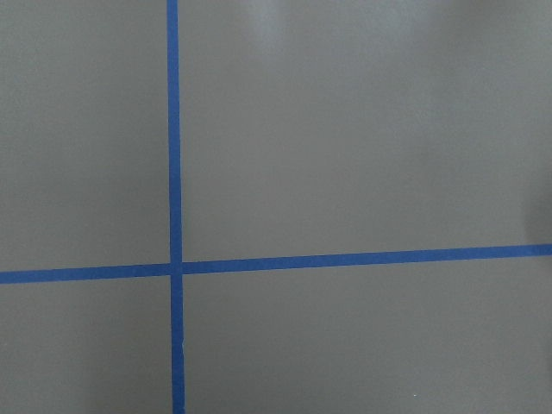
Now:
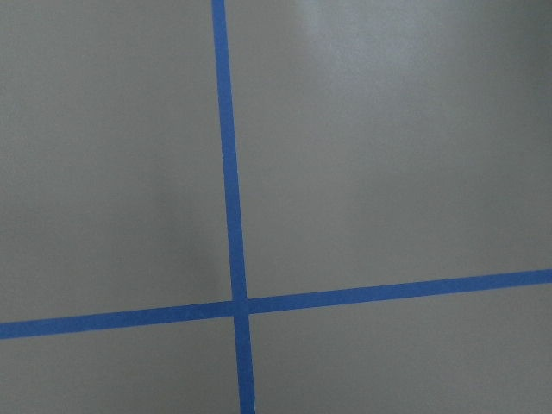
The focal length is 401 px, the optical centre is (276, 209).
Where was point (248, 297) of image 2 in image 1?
[183, 261]
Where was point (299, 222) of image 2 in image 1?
[228, 203]
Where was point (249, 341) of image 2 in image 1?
[181, 295]
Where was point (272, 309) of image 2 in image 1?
[201, 271]
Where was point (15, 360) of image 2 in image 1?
[1, 300]
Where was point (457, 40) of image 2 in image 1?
[377, 50]
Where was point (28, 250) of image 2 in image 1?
[13, 217]
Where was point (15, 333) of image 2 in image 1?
[2, 280]
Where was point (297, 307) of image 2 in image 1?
[221, 270]
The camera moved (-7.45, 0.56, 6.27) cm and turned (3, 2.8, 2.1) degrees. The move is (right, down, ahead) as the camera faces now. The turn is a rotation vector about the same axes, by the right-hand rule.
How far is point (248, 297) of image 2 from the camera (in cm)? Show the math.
In image 1: (183, 261)
Lens distortion: small
Without the rotation = (183, 261) rotated by (-3, -2.8, -2.1) degrees = (164, 287)
Disparity in x = 164 - 248 = -84 px
Pixels from centre = 164 - 276 = -112 px
Depth = (focal length · move right - pixels from centre · move ahead) / disparity = (401 · (-7.45) - (-112) · 6.27) / (-84) = (-2987.45 - (-702.24)) / (-84) = -2285.21 / (-84) = 27.2 cm
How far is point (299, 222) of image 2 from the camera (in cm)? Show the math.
In image 1: (228, 203)
Lens distortion: small
Without the rotation = (228, 203) rotated by (-3, -2.8, -2.1) degrees = (208, 226)
Disparity in x = 208 - 299 = -91 px
Pixels from centre = 208 - 276 = -68 px
Depth = (focal length · move right - pixels from centre · move ahead) / disparity = (401 · (-7.45) - (-68) · 6.27) / (-91) = (-2987.45 - (-426.36)) / (-91) = -2561.09 / (-91) = 28.1 cm
